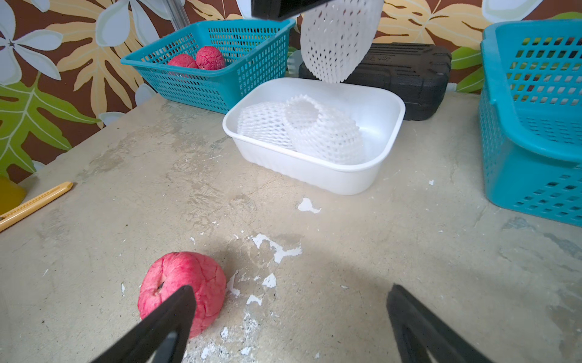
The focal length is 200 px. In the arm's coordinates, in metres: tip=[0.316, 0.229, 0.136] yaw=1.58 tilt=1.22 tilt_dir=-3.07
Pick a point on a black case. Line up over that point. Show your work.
Black case: pixel (407, 68)
Spot straight below the gripper: (311, 341)
Gap right in the picture ≈ 0.175 m
Gap up in the picture ≈ 0.312 m
Picture right, in the arm's axes = (cos(yaw), sin(yaw)) = (cos(1.58), sin(1.58)) = (-0.009, 1.000)
Picture up, in the arm's axes = (-sin(yaw), cos(yaw)) = (-1.000, -0.009)
Move = gap right * picture right + gap up * picture up = 0.175 * (-0.009, 1.000) + 0.312 * (-1.000, -0.009) = (-0.314, 0.172) m
Goal = tip + move = (0.316, 0.229) + (-0.314, 0.172) = (0.002, 0.401) m
Distance to move = sqrt((-0.314)^2 + 0.172^2) = 0.358 m
Lined up to begin with (within 0.02 m)? 0.358 >= 0.02, so no
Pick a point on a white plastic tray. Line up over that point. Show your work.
White plastic tray: pixel (374, 107)
Spot straight below the gripper: (311, 341)
Gap right in the picture ≈ 0.116 m
Gap up in the picture ≈ 0.262 m
Picture right, in the arm's axes = (cos(yaw), sin(yaw)) = (cos(1.58), sin(1.58)) = (-0.009, 1.000)
Picture up, in the arm's axes = (-sin(yaw), cos(yaw)) = (-1.000, -0.009)
Move = gap right * picture right + gap up * picture up = 0.116 * (-0.009, 1.000) + 0.262 * (-1.000, -0.009) = (-0.263, 0.114) m
Goal = tip + move = (0.316, 0.229) + (-0.263, 0.114) = (0.053, 0.343) m
Distance to move = sqrt((-0.263)^2 + 0.114^2) = 0.287 m
Lined up to begin with (within 0.02 m)? 0.287 >= 0.02, so no
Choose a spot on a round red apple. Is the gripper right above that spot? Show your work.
Round red apple: pixel (180, 269)
Spot straight below the gripper: (311, 341)
Gap right in the picture ≈ -0.105 m
Gap up in the picture ≈ 0.039 m
Picture right, in the arm's axes = (cos(yaw), sin(yaw)) = (cos(1.58), sin(1.58)) = (-0.009, 1.000)
Picture up, in the arm's axes = (-sin(yaw), cos(yaw)) = (-1.000, -0.009)
Move = gap right * picture right + gap up * picture up = -0.105 * (-0.009, 1.000) + 0.039 * (-1.000, -0.009) = (-0.038, -0.105) m
Goal = tip + move = (0.316, 0.229) + (-0.038, -0.105) = (0.278, 0.124) m
Distance to move = sqrt((-0.038)^2 + (-0.105)^2) = 0.112 m
Lined up (within 0.02 m)? 0.112 >= 0.02, so no
